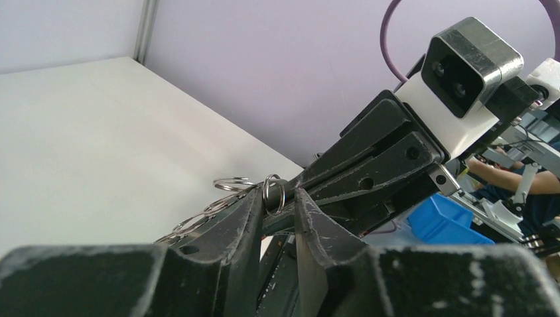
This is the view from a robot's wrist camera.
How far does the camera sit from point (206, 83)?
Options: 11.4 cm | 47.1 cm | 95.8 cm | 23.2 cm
95.8 cm
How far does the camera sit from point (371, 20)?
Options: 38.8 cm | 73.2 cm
73.2 cm
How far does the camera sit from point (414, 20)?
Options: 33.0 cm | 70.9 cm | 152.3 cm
70.9 cm
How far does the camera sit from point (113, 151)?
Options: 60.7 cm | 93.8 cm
60.7 cm
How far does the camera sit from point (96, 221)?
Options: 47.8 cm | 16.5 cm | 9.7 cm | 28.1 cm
47.8 cm
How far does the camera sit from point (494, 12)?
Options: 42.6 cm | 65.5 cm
65.5 cm
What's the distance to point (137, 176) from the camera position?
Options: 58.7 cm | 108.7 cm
58.7 cm
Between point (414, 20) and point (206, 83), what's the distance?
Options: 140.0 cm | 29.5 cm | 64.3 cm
64.3 cm
